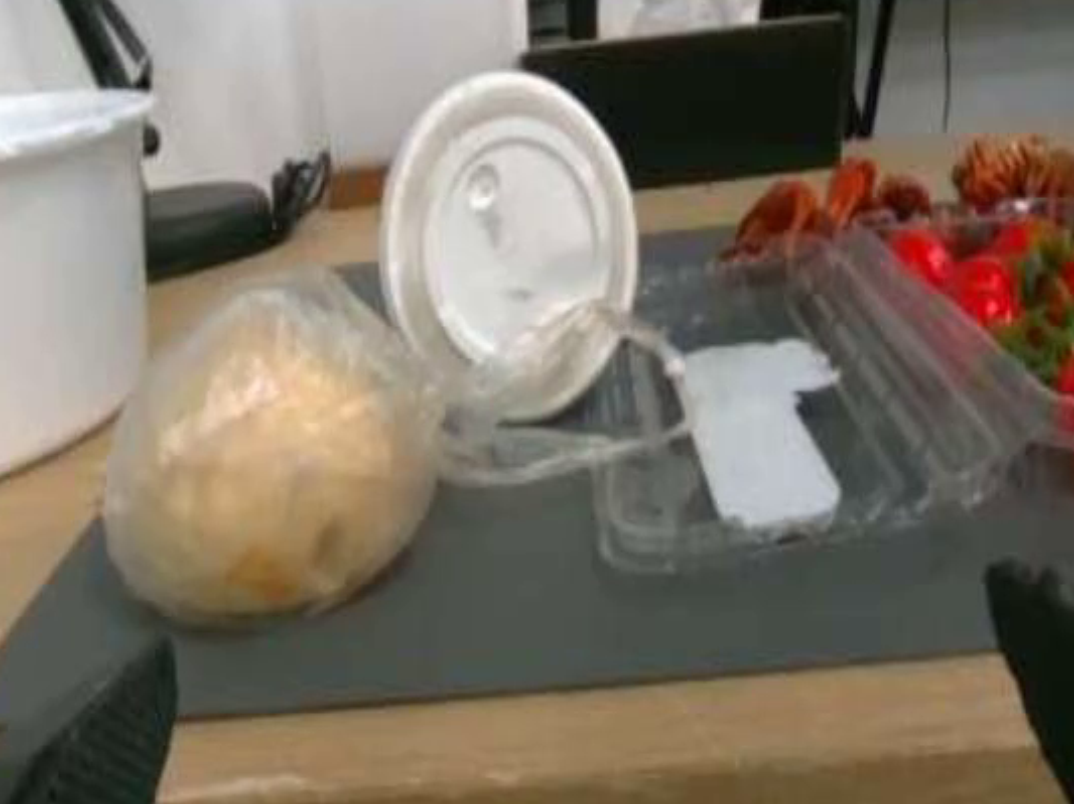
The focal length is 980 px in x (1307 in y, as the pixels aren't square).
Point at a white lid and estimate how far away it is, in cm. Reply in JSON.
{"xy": [510, 206], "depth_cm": 33.0}
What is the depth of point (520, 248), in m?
0.332
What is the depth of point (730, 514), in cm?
27.3
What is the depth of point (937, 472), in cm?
26.2
